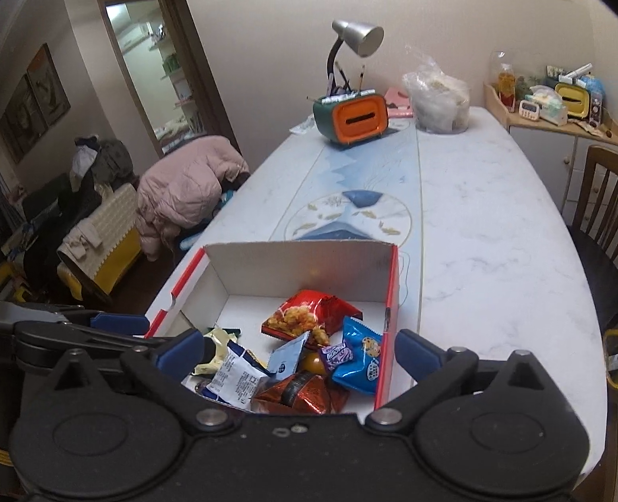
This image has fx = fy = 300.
What's the distance to the white-and-blue packet @ (235, 377) from the camera position in inches? Number only.
12.3
Quick one: depth of the red foil packet @ (296, 395) in inches? Number only.
10.1
Is the blue packet @ (360, 359) less than 17 inches out from the lens? Write 1 for yes and 0 for no.
1
What distance separates the desk lamp @ (354, 40) from the camera in inches? Number only.
31.7
how far the white-and-blue packet @ (235, 377) from the red bag @ (306, 314)
(Unit: inches) Number only.
4.4
Report the point-to-point distance between the blue packet @ (360, 359) and the desk lamp @ (354, 40). (Unit: inches) Number only.
38.4
If you measured from the camera, would the point at (385, 179) or the point at (337, 356) be closer?
point at (337, 356)
Let me know the depth of the red bag @ (306, 314). (Unit: inches) Number only.
13.5
